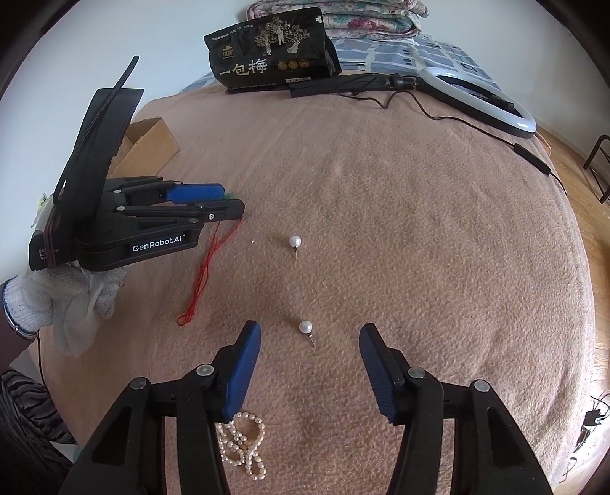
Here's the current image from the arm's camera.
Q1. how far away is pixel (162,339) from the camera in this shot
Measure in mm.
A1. About 160 millimetres.

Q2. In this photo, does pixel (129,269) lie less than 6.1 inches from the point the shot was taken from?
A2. No.

